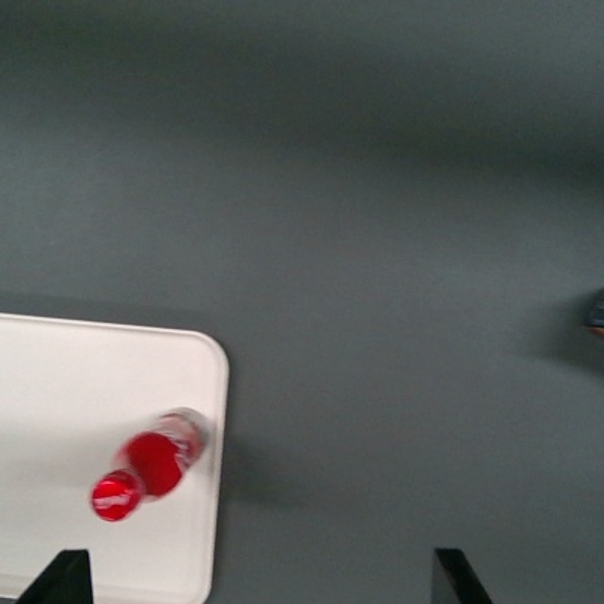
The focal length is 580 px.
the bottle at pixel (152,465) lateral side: left
